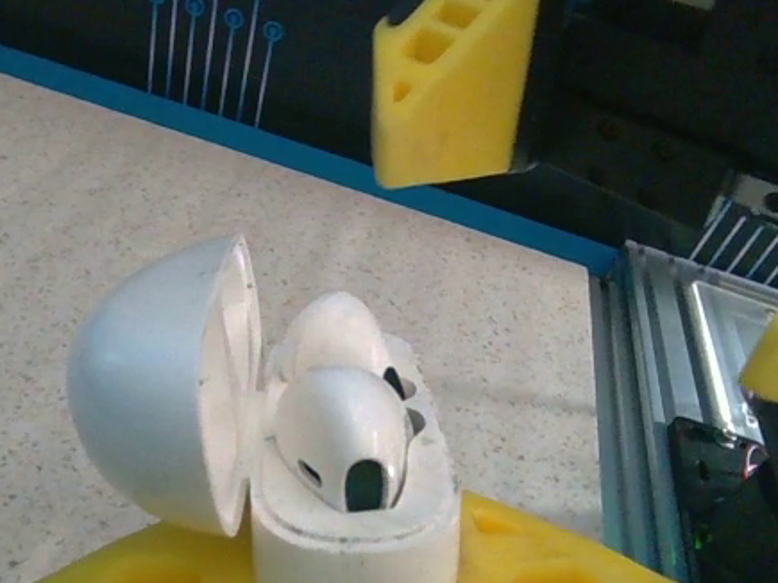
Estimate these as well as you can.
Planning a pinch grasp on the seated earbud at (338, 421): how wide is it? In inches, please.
0.5 in
